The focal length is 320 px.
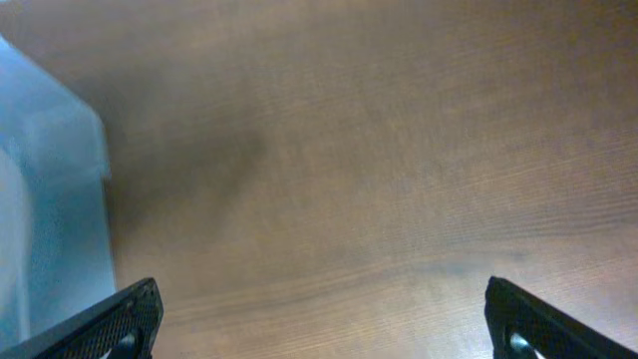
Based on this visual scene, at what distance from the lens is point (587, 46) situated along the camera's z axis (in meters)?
0.307

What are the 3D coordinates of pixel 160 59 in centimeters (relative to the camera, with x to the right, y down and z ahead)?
(-16.2, -12.5, 33.5)

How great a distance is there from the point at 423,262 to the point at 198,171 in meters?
0.216

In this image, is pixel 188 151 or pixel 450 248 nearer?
pixel 450 248

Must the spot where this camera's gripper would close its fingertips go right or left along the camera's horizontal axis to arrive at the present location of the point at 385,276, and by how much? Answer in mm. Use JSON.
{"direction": "right", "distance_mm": 58}

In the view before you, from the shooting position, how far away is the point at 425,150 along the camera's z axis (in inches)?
11.51

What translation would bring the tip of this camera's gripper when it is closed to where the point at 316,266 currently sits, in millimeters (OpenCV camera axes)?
(1, 40, 179)

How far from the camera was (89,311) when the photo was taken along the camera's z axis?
74 mm

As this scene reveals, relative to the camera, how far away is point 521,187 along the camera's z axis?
27.8 centimetres

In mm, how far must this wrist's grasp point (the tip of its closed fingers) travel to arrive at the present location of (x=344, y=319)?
186

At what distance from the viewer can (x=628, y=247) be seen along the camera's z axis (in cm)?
26.1

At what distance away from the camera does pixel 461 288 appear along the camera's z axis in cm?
26.2

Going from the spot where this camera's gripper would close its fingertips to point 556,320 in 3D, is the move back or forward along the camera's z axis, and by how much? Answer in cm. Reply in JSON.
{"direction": "back", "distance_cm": 2.7}

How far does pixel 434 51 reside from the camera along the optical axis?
1.039ft

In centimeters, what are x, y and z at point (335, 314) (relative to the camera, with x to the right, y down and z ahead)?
(1.6, 11.1, 26.3)

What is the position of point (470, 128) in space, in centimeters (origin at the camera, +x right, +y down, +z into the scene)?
(14.1, -4.6, 29.5)

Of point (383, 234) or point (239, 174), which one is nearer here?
point (383, 234)

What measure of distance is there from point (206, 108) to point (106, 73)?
12.1 centimetres

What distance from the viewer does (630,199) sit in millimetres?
270

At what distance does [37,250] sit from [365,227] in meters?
0.296

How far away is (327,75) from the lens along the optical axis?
318mm

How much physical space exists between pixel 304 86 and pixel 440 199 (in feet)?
0.542

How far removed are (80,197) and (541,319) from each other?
354 mm

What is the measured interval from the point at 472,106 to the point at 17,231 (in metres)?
0.431
